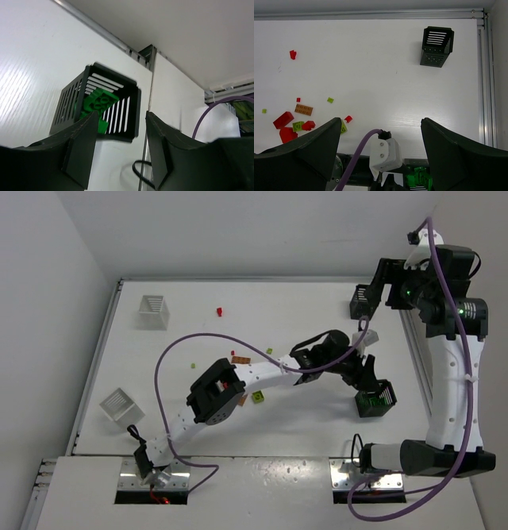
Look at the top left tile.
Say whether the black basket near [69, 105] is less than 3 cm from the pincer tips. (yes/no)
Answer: no
